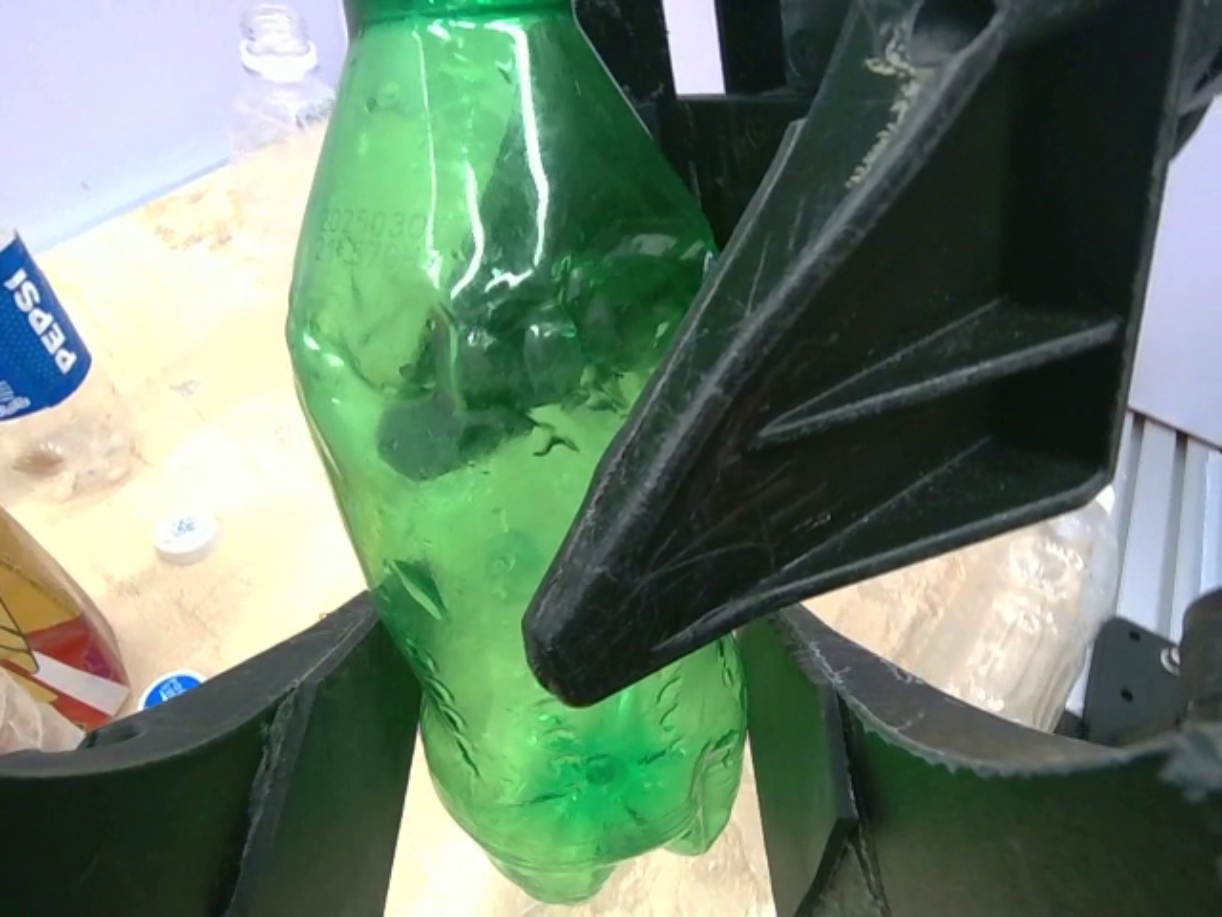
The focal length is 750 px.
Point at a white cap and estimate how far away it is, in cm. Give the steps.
Location: (188, 533)
Endpoints: (187, 511), (187, 564)
Size in pixels = 564 - 511 = 53 px
Physical size ≈ 2.8 cm
Depth = focal length * physical size / size in pixels = 750 * 2.8 / 53 = 39.6 cm
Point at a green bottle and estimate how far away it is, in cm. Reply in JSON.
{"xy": [506, 249], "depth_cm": 8.0}
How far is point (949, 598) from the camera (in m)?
0.424
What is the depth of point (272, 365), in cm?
47.3
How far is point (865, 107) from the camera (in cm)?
7.1
